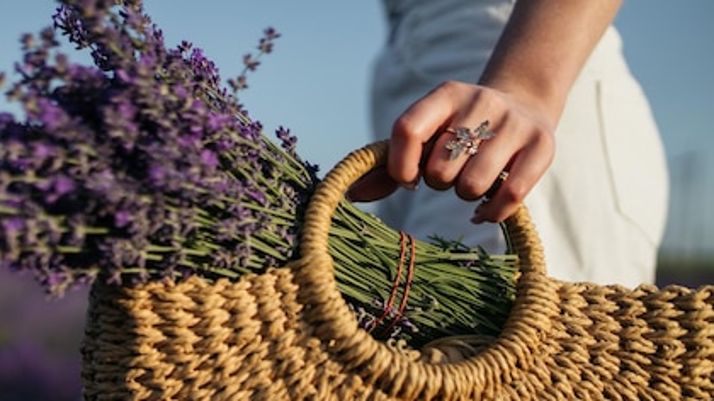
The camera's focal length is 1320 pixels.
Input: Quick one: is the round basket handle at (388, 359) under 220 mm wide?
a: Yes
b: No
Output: a
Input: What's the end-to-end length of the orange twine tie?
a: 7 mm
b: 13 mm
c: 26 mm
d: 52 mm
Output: d
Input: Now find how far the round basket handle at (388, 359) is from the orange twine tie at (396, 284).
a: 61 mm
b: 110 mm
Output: a
